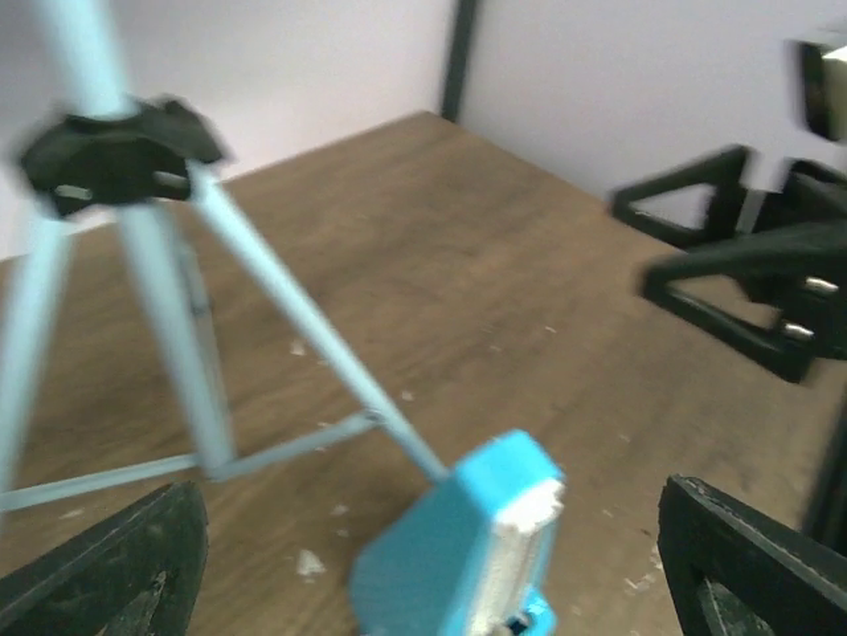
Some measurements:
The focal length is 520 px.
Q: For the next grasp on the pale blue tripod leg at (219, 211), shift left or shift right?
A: Left
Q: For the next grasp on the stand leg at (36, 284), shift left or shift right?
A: Left
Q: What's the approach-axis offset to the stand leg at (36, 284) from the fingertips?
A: 103 mm
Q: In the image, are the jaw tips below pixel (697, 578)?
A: No
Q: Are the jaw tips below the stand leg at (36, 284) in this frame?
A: Yes
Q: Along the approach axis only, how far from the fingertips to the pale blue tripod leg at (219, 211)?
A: 131 mm
